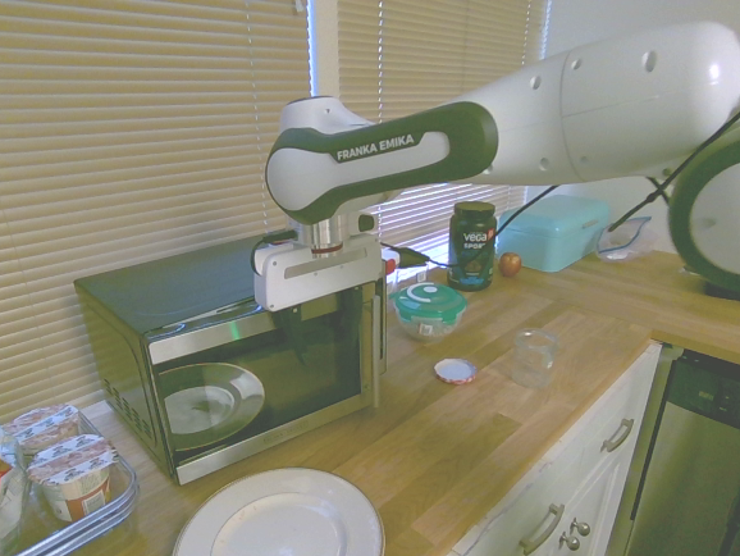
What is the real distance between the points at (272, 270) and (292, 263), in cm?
3.3
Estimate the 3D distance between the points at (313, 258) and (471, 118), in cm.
32.5
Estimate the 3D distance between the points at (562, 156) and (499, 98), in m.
0.070
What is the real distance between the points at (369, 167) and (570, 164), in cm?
17.4
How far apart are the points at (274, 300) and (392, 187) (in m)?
0.257
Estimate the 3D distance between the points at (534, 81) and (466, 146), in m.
0.073
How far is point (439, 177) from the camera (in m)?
0.448
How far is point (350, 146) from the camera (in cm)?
48.0
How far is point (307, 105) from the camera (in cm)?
61.1
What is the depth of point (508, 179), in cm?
45.3
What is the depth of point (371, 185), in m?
0.482
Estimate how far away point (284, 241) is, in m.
0.669
